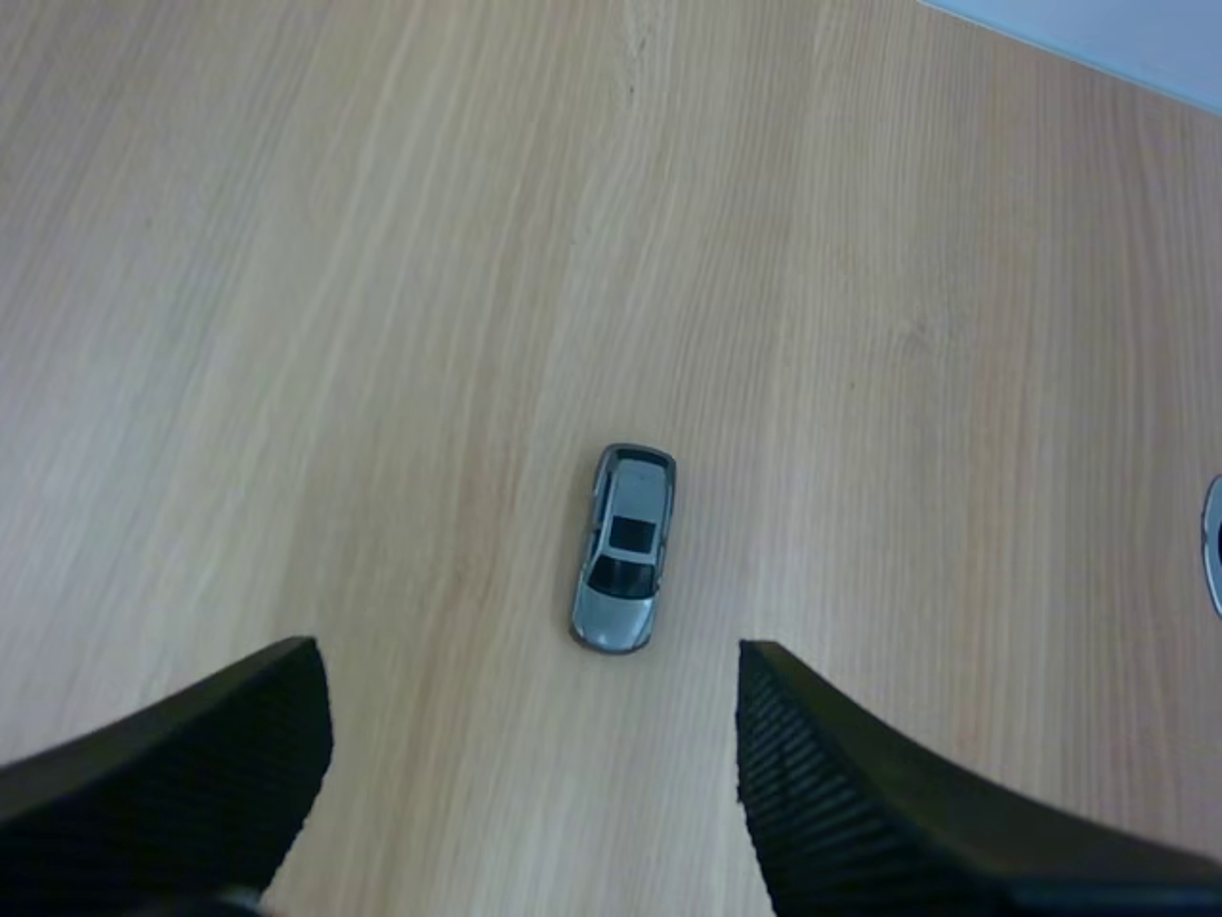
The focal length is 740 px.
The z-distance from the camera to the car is 24 centimetres.
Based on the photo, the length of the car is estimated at 7 centimetres.
